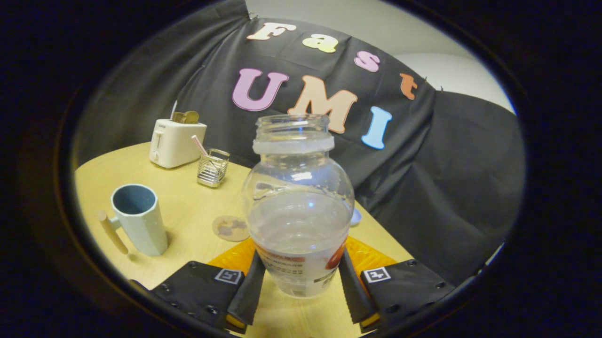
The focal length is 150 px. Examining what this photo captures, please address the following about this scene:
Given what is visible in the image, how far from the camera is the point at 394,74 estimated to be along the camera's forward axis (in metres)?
0.752

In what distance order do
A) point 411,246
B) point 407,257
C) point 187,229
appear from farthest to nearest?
point 411,246 > point 407,257 > point 187,229

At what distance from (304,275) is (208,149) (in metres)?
0.946

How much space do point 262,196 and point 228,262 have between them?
2.69 inches

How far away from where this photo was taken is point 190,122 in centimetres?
43.3

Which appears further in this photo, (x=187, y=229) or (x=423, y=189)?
(x=423, y=189)

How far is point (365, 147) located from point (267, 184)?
0.881 m

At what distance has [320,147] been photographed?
7.7cm

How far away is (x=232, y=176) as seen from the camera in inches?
19.96

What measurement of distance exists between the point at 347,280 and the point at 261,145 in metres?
0.109

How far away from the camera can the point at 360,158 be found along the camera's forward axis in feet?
2.811

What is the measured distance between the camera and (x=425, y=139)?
0.800 metres

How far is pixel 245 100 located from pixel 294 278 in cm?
92.3

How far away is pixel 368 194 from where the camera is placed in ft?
2.976

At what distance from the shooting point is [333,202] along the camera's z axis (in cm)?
7.9

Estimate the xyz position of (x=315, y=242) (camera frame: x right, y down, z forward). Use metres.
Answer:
(0.006, 0.041, 0.074)

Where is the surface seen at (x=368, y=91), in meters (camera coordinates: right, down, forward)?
(0.406, -0.601, 0.776)

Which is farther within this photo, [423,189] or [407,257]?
[423,189]

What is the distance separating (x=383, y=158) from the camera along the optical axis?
83.4 centimetres

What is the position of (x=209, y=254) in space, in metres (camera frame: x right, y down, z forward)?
(-0.152, 0.146, 0.180)

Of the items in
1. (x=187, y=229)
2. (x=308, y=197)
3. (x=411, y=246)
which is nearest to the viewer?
(x=308, y=197)
